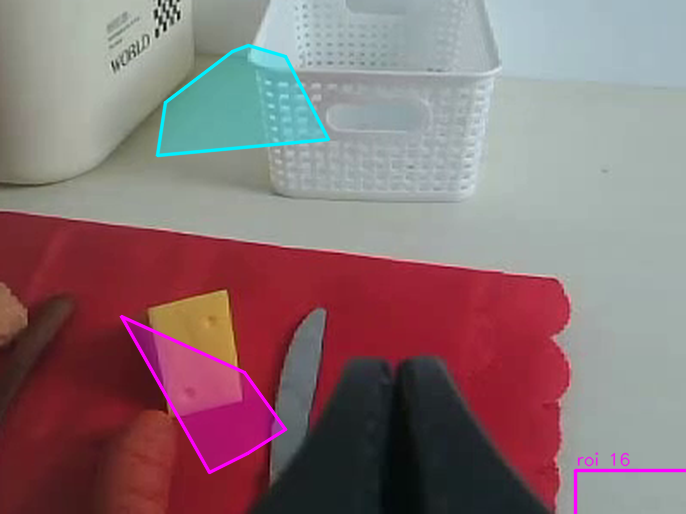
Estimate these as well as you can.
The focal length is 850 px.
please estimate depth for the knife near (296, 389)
38.1 cm.
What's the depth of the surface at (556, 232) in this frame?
48.8 cm.
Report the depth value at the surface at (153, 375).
39.1 cm.
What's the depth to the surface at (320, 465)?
8.9 cm.
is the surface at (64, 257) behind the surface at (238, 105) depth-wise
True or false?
False.
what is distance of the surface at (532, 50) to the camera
65.6 cm.
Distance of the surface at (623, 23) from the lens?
62.9 cm.
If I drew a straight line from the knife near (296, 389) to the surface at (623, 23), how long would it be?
41.5 cm.
